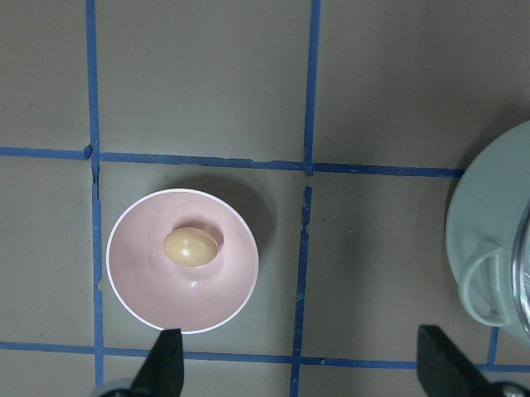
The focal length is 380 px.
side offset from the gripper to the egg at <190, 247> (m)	0.095 to the left
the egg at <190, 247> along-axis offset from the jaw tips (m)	0.243
